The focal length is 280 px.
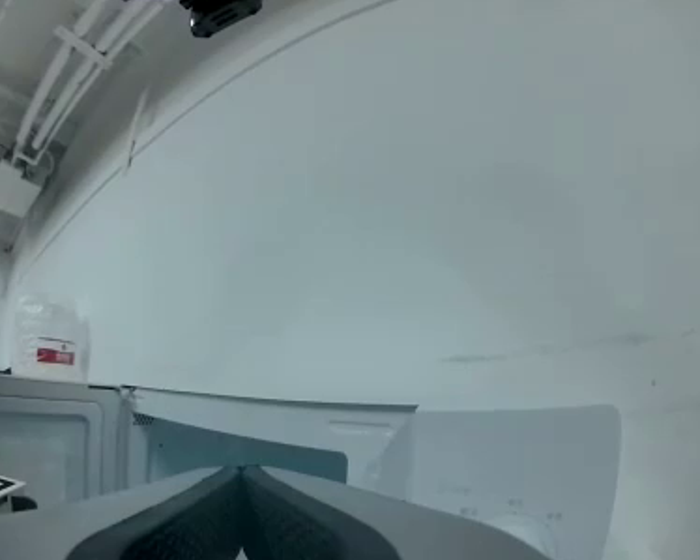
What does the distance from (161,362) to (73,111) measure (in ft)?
10.007

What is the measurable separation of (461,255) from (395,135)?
0.295 m

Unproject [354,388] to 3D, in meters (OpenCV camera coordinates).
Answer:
(0.014, 0.181, 0.466)

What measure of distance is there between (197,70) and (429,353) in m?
1.575

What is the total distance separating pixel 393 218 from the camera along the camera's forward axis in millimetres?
544

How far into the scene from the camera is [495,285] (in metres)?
0.451

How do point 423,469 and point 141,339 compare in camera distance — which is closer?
point 423,469

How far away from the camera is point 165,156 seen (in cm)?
97.1

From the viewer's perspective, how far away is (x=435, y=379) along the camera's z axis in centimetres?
43.5

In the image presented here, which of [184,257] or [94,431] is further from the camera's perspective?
[184,257]

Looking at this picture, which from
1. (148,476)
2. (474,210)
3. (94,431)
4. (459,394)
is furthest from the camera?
(474,210)

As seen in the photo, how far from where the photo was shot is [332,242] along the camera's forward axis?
22.51 inches

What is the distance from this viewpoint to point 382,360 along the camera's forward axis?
0.469 m

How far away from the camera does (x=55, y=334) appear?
2.301 feet

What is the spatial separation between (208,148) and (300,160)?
0.421 m

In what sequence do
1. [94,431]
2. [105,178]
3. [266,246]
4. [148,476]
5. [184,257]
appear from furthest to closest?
[105,178] > [184,257] > [266,246] > [148,476] > [94,431]

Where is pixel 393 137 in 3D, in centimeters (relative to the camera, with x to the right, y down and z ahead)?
(10.2, -29.6, 60.1)

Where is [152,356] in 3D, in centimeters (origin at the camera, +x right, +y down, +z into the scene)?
(-56.2, 21.5, 66.1)

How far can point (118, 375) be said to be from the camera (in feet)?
2.298

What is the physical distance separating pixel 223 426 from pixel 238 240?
0.549 meters

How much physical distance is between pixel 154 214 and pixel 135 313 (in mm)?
385

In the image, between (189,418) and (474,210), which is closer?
(189,418)

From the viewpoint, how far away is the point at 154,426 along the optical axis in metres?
0.263
